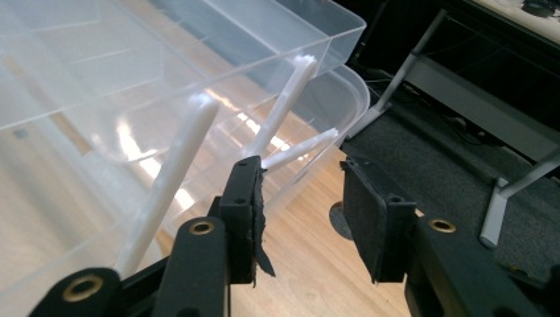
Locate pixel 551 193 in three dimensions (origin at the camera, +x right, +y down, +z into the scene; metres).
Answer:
(1.490, 0.186, 1.557)

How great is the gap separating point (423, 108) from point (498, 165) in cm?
52.9

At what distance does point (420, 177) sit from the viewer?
1.402 m

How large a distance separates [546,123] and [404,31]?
839 mm

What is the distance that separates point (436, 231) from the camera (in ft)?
0.217

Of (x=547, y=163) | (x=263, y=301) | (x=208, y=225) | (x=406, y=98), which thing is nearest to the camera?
(x=208, y=225)

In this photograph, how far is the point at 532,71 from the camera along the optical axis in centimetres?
137.8

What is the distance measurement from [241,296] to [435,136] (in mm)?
1714

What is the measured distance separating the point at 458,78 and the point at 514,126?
12.63 inches

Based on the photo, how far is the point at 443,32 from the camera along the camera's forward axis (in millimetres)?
1434

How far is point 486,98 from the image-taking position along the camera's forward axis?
1.303 m

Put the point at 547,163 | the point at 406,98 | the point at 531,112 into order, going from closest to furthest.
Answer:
the point at 547,163 → the point at 531,112 → the point at 406,98

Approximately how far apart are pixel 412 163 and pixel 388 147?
5.54 inches

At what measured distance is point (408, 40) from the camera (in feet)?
5.517

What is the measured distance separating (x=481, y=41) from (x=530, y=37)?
840mm

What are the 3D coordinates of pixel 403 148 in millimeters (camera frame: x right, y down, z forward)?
(659, -57, 1510)

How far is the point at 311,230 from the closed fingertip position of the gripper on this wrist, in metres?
0.202

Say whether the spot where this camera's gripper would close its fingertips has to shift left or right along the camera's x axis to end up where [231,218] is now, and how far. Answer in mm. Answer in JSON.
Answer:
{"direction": "left", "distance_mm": 21}

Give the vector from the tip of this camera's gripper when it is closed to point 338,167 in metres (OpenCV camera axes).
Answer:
(0.069, 0.002, 0.259)

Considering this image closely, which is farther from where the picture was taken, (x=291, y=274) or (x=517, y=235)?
(x=517, y=235)

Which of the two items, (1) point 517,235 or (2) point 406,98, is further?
(2) point 406,98

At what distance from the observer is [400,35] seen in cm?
168.3

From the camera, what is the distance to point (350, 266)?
0.287 m

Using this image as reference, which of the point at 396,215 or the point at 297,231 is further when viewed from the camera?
the point at 297,231

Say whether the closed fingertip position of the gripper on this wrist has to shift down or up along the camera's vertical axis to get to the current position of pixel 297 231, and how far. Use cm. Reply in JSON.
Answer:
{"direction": "down", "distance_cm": 6.7}

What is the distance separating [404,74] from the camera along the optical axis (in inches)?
56.38

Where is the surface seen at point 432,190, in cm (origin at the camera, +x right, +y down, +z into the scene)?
(73.6, 15.1, 136.6)
